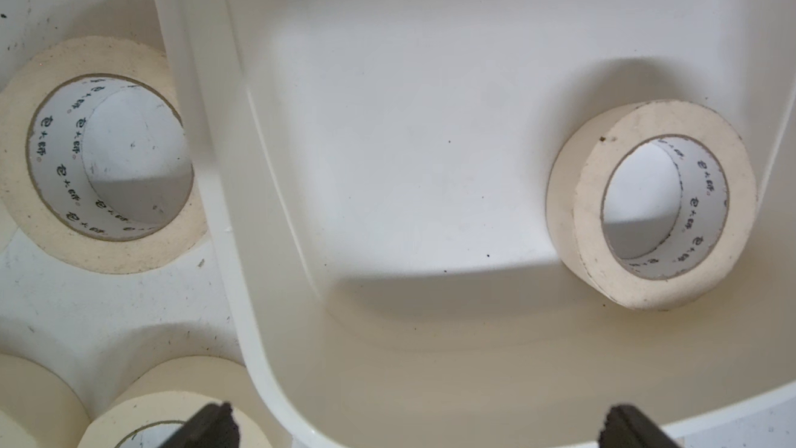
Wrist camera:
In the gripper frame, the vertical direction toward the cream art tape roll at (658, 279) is down.
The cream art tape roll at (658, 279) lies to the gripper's right.
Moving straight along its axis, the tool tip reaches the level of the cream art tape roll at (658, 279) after 13.1 cm.
